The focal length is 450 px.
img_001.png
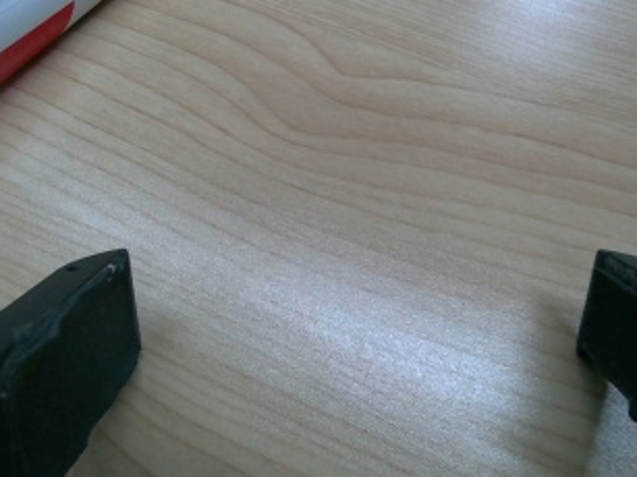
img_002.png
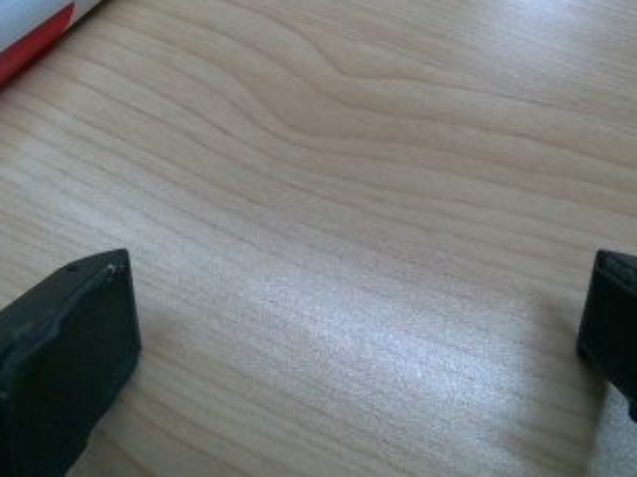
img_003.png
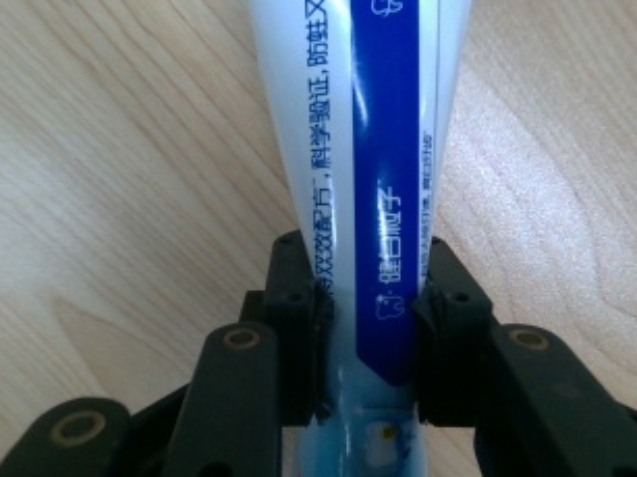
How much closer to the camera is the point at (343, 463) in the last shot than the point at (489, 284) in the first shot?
24mm.
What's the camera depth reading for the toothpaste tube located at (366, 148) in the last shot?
72mm.
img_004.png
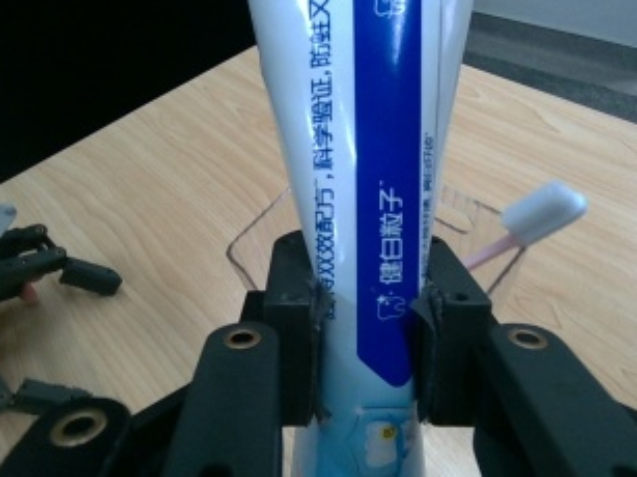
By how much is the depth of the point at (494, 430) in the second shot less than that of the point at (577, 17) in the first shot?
53mm.
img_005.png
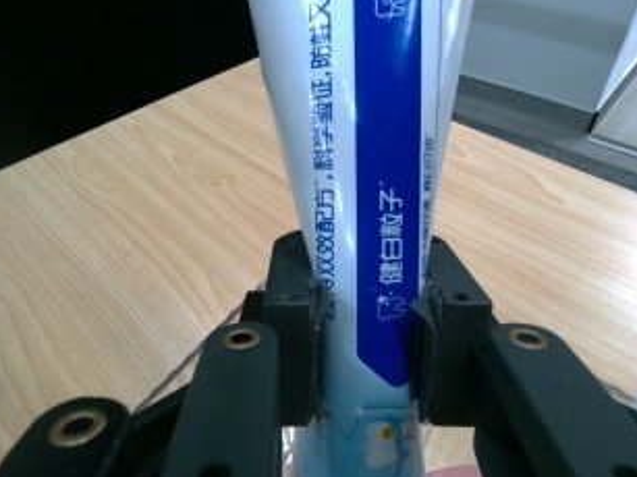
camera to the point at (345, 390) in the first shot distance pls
95mm.
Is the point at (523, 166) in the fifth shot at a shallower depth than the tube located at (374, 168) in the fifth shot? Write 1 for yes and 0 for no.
0
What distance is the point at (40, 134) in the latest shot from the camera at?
619mm.
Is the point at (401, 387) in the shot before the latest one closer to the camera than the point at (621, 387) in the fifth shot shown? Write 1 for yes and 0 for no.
1
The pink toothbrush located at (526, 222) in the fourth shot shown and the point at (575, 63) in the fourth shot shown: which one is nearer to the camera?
The pink toothbrush located at (526, 222) in the fourth shot shown.
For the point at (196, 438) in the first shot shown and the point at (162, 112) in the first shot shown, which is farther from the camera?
The point at (162, 112) in the first shot shown.
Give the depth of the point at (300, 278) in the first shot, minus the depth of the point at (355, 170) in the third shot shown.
33mm.
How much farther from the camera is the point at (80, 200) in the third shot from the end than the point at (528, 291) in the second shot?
26mm.
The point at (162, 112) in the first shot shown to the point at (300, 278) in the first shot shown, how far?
64mm.
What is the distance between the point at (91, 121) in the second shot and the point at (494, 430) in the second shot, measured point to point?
128mm.
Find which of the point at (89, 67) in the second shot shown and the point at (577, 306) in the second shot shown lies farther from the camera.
The point at (89, 67) in the second shot shown.
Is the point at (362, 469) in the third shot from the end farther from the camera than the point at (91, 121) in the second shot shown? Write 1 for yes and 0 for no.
0
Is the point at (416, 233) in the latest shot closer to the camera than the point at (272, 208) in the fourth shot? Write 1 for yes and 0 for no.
1
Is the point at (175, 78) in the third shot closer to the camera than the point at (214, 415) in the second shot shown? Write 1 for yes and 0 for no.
0
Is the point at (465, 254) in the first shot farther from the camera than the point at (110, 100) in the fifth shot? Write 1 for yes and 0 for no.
0
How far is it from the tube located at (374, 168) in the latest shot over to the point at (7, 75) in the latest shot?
661mm.
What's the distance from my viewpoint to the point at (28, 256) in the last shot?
317mm.
